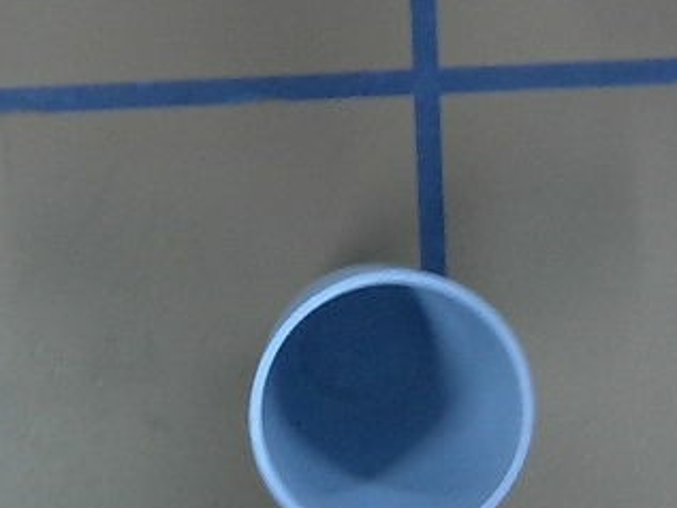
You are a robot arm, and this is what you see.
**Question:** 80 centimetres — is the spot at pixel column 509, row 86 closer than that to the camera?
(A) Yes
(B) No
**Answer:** A

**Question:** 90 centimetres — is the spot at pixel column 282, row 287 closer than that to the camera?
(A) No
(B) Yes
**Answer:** B

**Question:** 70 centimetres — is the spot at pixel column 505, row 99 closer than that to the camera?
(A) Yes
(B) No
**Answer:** A

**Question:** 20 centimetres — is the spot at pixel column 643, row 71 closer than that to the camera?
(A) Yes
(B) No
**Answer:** B

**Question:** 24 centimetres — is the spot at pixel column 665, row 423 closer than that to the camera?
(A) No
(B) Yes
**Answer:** A

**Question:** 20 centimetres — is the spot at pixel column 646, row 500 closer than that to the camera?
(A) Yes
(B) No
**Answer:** B

